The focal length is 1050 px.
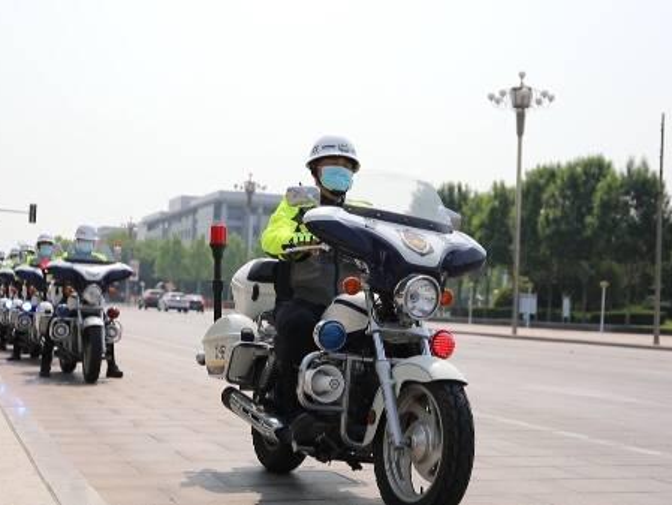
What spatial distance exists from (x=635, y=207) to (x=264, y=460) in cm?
5714

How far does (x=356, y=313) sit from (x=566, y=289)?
62.3 m

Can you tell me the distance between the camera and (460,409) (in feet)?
15.6

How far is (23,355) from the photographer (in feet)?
56.3

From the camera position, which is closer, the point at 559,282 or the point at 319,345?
the point at 319,345

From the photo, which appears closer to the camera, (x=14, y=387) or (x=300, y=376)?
(x=300, y=376)

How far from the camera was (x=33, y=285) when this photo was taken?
16.6 m

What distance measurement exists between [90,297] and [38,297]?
372cm

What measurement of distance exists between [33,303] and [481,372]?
7.36 m

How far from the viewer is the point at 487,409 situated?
11317 millimetres

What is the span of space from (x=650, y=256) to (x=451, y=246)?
57204 mm

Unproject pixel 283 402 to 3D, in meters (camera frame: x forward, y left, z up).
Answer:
(5.88, 0.29, -0.84)

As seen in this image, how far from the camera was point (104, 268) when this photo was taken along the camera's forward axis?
13072 millimetres

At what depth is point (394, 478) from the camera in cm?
512

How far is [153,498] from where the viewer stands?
5797 millimetres

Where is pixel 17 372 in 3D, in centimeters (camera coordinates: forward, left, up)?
(1375, 419, -157)

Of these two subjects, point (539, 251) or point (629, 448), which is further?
point (539, 251)

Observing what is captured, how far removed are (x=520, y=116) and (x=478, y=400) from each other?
117 feet

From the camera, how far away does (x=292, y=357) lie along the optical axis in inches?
227

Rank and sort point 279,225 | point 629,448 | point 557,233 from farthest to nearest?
1. point 557,233
2. point 629,448
3. point 279,225

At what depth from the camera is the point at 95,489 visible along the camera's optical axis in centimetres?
596

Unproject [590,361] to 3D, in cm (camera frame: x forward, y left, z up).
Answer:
(2338, -563, -242)

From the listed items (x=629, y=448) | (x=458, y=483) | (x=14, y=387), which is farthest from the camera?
(x=14, y=387)
